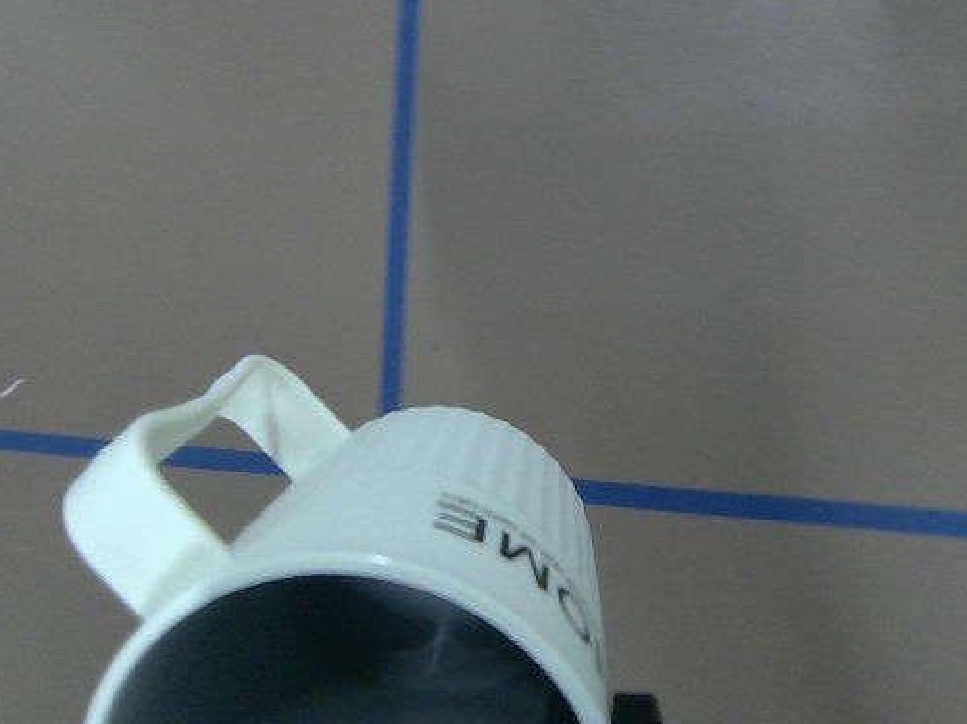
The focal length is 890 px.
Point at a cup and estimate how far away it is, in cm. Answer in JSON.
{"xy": [414, 580], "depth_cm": 10.7}
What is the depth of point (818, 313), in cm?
36.2
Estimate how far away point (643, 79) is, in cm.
38.7
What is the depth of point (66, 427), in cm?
44.3
